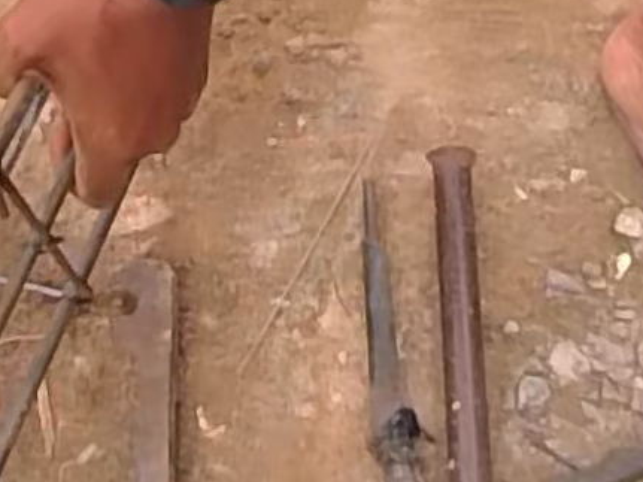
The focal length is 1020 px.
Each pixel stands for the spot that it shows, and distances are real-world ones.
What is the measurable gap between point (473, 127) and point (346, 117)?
7.7 centimetres

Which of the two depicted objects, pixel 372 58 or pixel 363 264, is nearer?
pixel 363 264

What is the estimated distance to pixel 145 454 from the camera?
1.732ft

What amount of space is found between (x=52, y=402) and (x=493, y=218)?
0.270 metres

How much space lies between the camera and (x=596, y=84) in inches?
25.15

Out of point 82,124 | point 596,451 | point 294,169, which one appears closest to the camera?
point 82,124

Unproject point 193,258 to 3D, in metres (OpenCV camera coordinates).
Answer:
(-0.075, 0.010, 0.591)

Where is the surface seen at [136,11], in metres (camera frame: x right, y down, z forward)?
(-0.079, -0.099, 0.426)

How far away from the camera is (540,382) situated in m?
0.568

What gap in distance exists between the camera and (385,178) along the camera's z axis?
605 millimetres

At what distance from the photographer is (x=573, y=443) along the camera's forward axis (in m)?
0.556

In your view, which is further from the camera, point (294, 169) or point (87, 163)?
point (294, 169)

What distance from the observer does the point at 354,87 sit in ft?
2.093

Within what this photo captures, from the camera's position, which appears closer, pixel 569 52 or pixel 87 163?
pixel 87 163

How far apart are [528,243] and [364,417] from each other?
13.9cm

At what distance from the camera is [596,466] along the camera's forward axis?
551 mm

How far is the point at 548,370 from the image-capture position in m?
0.571

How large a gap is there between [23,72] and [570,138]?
34.0 cm

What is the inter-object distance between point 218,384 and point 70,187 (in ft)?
0.478

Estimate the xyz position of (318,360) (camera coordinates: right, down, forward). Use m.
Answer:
(-0.002, 0.066, 0.571)

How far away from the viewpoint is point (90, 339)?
0.564m

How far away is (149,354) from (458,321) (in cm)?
16.5

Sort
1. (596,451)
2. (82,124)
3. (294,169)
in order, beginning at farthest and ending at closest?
1. (294,169)
2. (596,451)
3. (82,124)
